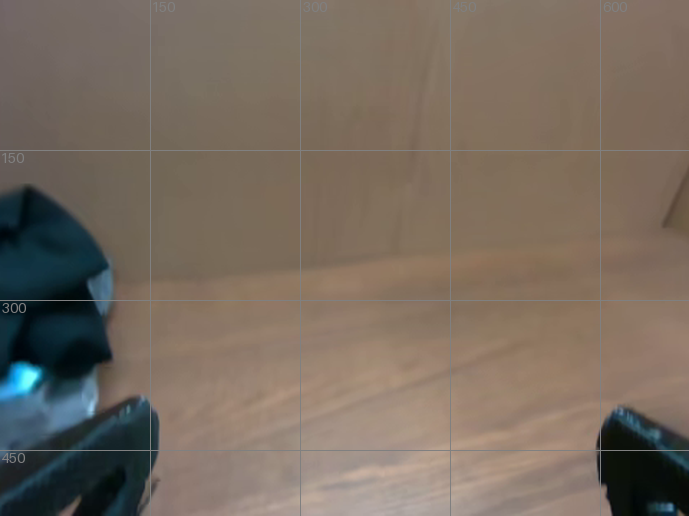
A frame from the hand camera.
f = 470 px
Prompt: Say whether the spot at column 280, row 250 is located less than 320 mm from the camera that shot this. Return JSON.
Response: {"answer": false}

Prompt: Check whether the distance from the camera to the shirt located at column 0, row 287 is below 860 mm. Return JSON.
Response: {"answer": true}

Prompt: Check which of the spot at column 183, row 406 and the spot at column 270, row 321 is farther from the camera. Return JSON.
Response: {"answer": "spot at column 270, row 321"}

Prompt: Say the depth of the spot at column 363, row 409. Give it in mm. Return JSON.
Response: {"answer_mm": 502}

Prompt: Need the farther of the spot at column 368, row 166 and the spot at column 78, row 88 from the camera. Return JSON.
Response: {"answer": "spot at column 368, row 166"}

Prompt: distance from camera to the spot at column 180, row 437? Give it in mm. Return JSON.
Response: {"answer_mm": 459}

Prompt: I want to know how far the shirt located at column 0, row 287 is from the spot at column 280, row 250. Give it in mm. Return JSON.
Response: {"answer_mm": 384}

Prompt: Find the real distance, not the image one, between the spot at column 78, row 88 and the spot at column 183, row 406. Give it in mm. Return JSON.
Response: {"answer_mm": 361}

